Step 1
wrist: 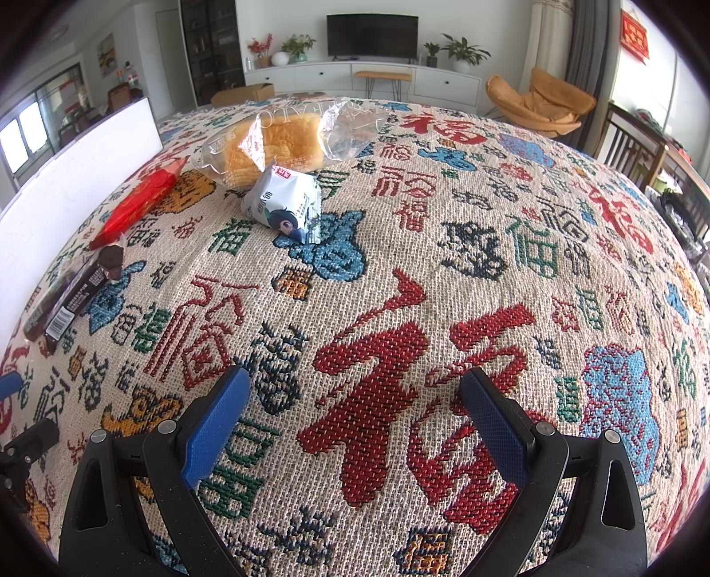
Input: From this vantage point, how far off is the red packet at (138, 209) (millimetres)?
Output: From the lens, the red packet at (138, 209) is about 186 millimeters away.
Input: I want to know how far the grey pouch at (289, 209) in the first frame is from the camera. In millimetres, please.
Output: The grey pouch at (289, 209) in the first frame has a depth from the camera of 157 millimeters.
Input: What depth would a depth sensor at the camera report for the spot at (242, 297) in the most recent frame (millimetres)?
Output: Seen from the camera, the spot at (242, 297) in the most recent frame lies at a depth of 143 millimeters.
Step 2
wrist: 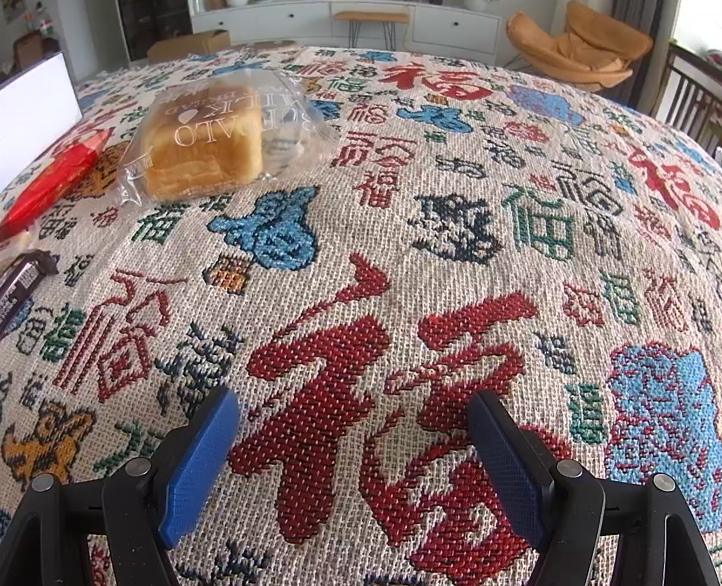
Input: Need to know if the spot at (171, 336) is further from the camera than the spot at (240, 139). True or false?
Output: False
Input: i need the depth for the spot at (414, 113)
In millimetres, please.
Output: From the lens, the spot at (414, 113) is about 272 millimeters away.
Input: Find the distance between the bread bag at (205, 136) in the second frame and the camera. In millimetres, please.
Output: The scene depth at the bread bag at (205, 136) in the second frame is 162 millimeters.
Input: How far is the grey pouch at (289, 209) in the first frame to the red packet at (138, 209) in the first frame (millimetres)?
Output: Going straight from the grey pouch at (289, 209) in the first frame to the red packet at (138, 209) in the first frame covers 162 millimeters.
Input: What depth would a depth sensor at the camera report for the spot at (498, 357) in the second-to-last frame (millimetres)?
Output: Looking through the camera, the spot at (498, 357) in the second-to-last frame is about 120 millimeters away.
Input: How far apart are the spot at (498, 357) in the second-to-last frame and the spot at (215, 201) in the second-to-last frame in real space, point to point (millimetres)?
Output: The direct distance between the spot at (498, 357) in the second-to-last frame and the spot at (215, 201) in the second-to-last frame works out to 232 millimeters.
